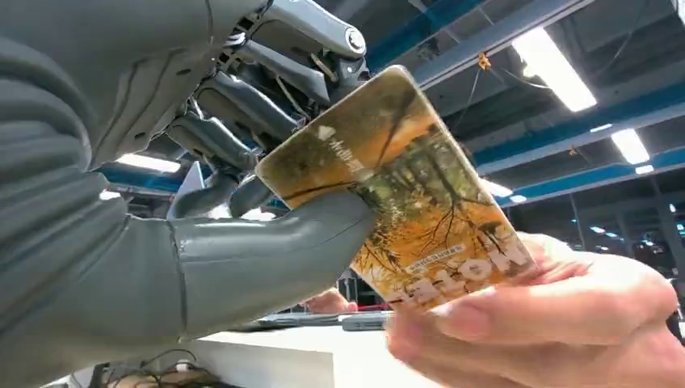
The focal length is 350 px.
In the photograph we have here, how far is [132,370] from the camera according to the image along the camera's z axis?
0.90 metres

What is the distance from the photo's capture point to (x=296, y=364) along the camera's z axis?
0.68 metres

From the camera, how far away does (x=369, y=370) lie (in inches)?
15.47
